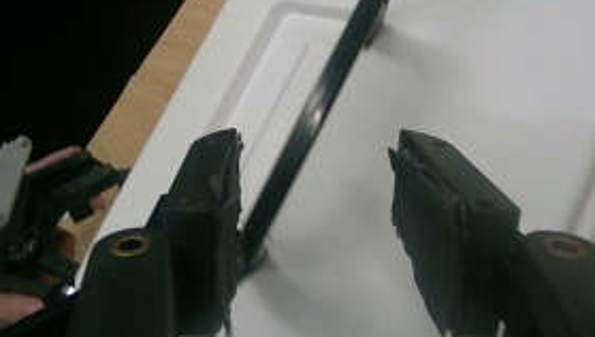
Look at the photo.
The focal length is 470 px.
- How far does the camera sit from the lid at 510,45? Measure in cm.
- 16.7 cm from the camera.
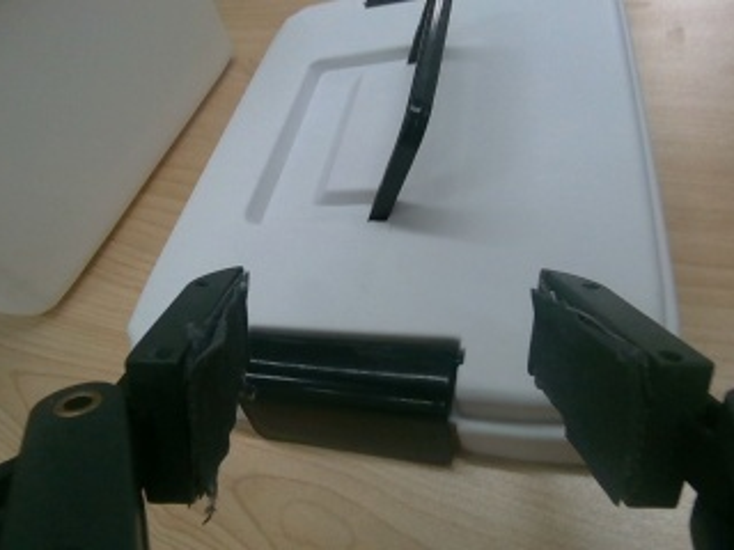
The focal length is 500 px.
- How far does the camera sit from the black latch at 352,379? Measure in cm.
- 14.2 cm from the camera.
